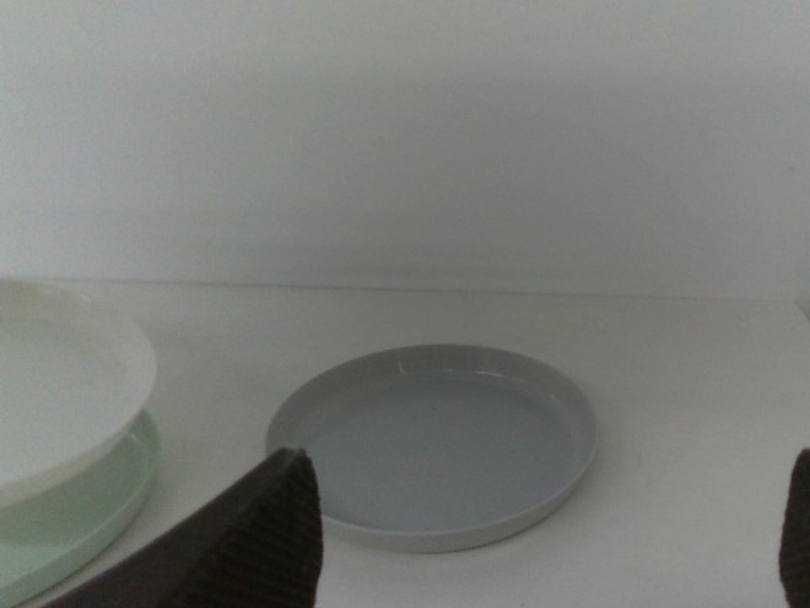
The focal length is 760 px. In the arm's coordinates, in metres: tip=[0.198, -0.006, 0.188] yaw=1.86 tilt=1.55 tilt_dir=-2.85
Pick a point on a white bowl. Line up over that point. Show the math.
White bowl: at (49, 406)
Spot straight below the gripper: below the image
Error right in the image ≈ -0.282 m
Error up in the image ≈ 0.299 m
Image right, in the arm's axes = (cos(yaw), sin(yaw)) = (cos(1.86), sin(1.86)) = (-0.285, 0.958)
Image up, in the arm's axes = (-sin(yaw), cos(yaw)) = (-0.958, -0.285)
Move = error right × image right + error up × image up = -0.282 × (-0.285, 0.958) + 0.299 × (-0.958, -0.285) = (-0.206, -0.355) m
Goal = tip + move = (0.198, -0.006) + (-0.206, -0.355) = (-0.008, -0.361) m
Length of the move = √((-0.206)² + (-0.355)²) = 0.410 m
Already lined up (within 0.02 m)? 0.410 ≥ 0.02, so no
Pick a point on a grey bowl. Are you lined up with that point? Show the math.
Grey bowl: at (432, 445)
Spot straight below the gripper: below the image
Error right in the image ≈ -0.052 m
Error up in the image ≈ 0.288 m
Image right, in the arm's axes = (cos(yaw), sin(yaw)) = (cos(1.86), sin(1.86)) = (-0.285, 0.958)
Image up, in the arm's axes = (-sin(yaw), cos(yaw)) = (-0.958, -0.285)
Move = error right × image right + error up × image up = -0.052 × (-0.285, 0.958) + 0.288 × (-0.958, -0.285) = (-0.261, -0.132) m
Goal = tip + move = (0.198, -0.006) + (-0.261, -0.132) = (-0.063, -0.138) m
Length of the move = √((-0.261)² + (-0.132)²) = 0.292 m
Lined up (within 0.02 m)? 0.292 ≥ 0.02, so no
